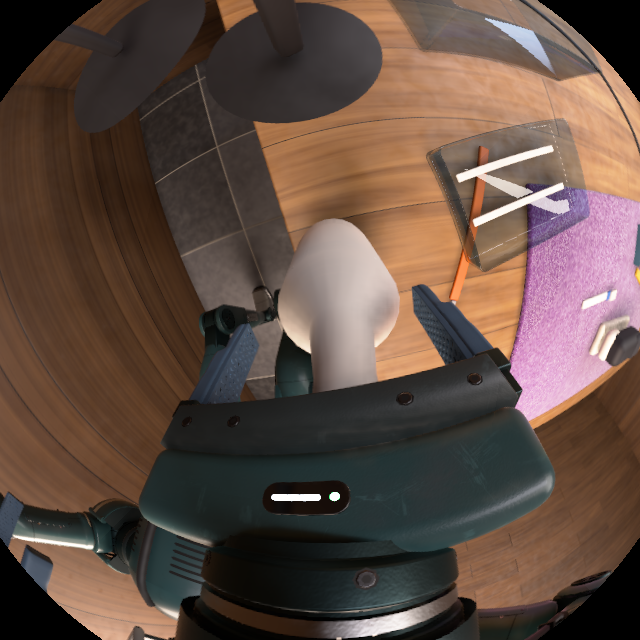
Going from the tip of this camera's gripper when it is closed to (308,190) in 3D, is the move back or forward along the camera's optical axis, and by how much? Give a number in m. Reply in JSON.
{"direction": "forward", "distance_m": 0.128}

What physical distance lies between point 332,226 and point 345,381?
188mm

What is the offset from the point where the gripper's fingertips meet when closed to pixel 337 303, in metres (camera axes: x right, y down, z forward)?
(0.003, -0.008, -0.020)

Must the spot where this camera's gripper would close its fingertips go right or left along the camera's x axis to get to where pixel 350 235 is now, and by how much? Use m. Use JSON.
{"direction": "right", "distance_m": 0.020}

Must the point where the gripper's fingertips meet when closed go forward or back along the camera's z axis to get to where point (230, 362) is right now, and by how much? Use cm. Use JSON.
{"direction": "back", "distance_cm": 3.1}

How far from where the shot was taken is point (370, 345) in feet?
0.371

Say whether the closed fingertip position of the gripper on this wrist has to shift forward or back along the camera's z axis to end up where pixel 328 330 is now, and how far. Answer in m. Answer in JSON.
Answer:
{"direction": "back", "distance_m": 0.036}

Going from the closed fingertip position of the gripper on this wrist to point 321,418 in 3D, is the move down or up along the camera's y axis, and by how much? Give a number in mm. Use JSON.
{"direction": "down", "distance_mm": 27}

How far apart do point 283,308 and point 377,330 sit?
6.6 cm

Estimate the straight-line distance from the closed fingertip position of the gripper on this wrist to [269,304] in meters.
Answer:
1.026

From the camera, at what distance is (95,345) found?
1.708 feet

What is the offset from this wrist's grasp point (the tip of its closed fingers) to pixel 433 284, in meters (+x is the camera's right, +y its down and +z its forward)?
(0.175, -0.056, 0.189)

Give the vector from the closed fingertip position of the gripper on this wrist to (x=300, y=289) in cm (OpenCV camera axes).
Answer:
(-1.9, -1.8, -0.6)

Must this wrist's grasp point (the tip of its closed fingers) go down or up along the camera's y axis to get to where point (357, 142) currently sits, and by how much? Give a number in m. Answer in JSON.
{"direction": "up", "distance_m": 0.234}

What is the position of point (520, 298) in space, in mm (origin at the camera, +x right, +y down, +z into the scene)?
(399, -43, 342)

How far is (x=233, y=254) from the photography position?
3.552 ft

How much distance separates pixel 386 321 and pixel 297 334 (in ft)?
0.200

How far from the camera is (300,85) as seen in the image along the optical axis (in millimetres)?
200

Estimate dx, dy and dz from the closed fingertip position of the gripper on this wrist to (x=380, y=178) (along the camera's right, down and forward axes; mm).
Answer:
(75, -190, 115)

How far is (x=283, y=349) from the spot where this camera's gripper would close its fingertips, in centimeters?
45.9
